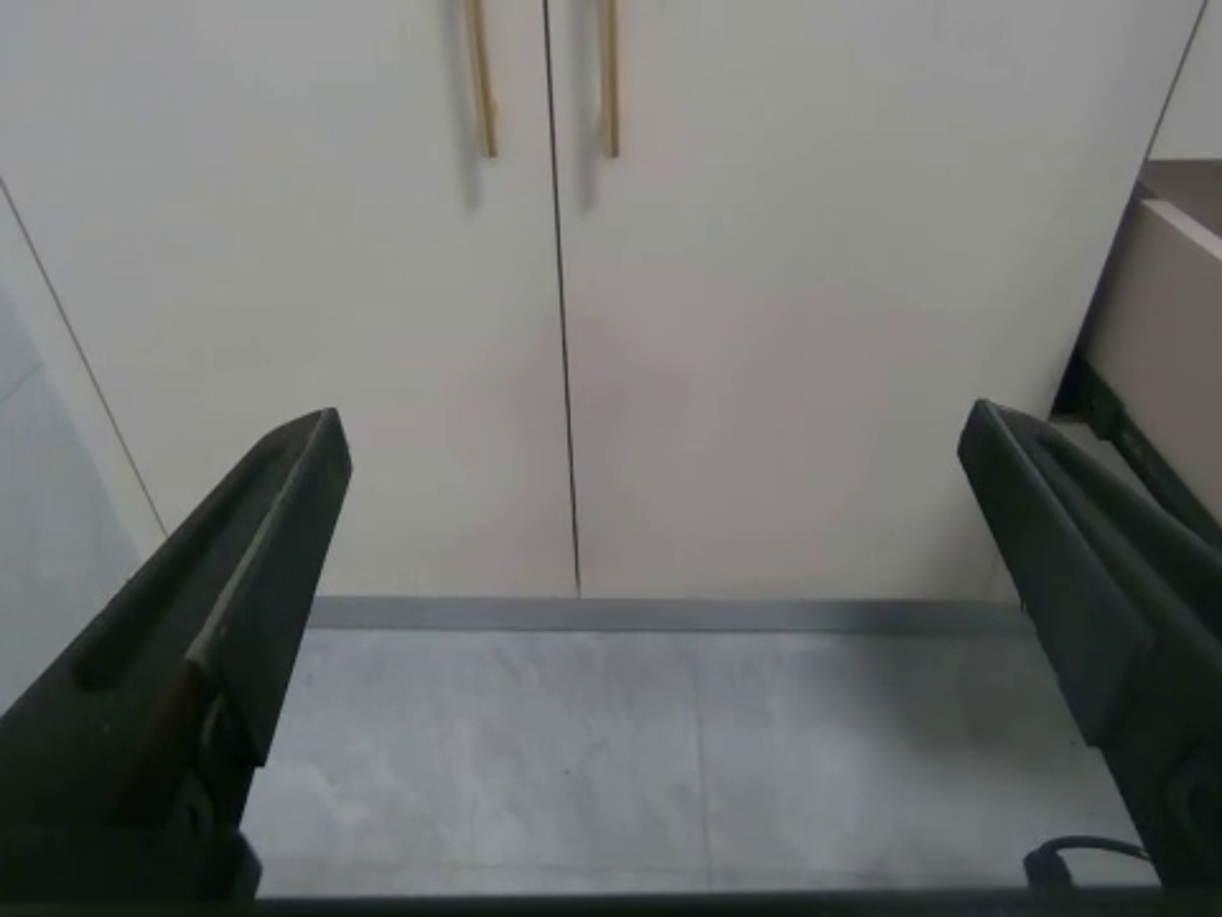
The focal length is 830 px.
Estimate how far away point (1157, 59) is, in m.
0.52
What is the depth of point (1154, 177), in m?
0.60
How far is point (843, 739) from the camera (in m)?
0.86
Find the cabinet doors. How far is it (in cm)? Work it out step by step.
Pixel: (805, 258)
Edge pixels: (566, 300), (1088, 300)
Apparent size = 1088 - 566 = 522 px
True size ~ 40.3 cm
Depth = focal length * true size / apparent size = 830 * 40.3 / 522 = 64.1 cm
